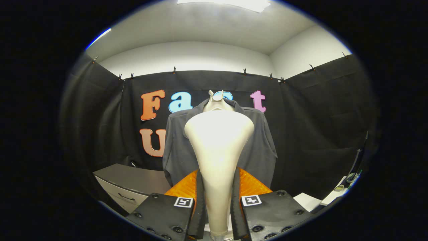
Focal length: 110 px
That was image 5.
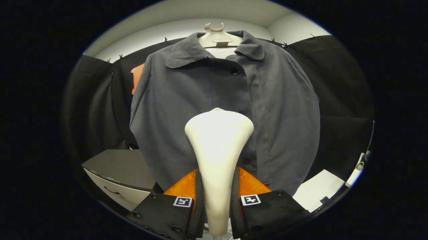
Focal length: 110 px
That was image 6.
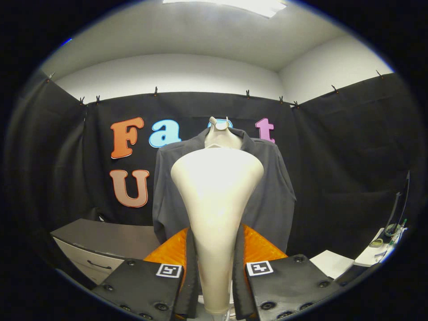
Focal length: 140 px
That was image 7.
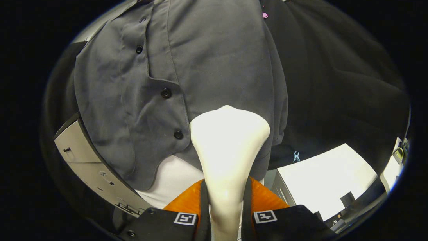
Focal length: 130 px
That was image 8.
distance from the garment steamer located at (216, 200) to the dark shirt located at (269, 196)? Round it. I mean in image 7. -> 34 centimetres
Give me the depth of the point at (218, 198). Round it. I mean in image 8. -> 10 centimetres
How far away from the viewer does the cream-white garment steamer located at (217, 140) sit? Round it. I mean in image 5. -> 13 centimetres
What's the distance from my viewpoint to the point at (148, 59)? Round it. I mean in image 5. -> 106 centimetres
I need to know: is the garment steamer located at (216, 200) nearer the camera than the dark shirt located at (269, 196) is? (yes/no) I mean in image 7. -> yes
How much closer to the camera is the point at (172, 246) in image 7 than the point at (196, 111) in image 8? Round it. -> 10 centimetres
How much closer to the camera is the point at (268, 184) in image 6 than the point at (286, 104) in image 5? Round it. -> 104 centimetres
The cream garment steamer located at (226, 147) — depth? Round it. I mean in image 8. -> 13 centimetres
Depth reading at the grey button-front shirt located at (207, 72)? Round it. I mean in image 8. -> 18 centimetres
